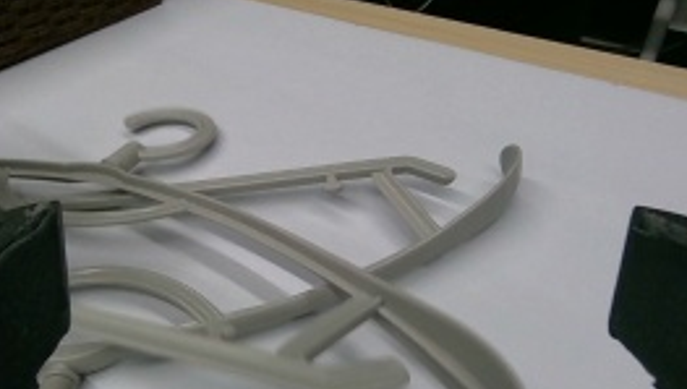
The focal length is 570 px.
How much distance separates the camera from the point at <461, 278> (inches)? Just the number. 10
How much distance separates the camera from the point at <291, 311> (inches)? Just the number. 9
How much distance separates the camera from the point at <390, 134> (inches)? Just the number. 14
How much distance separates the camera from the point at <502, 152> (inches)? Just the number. 12
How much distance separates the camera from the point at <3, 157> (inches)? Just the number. 13
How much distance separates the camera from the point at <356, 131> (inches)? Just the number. 14
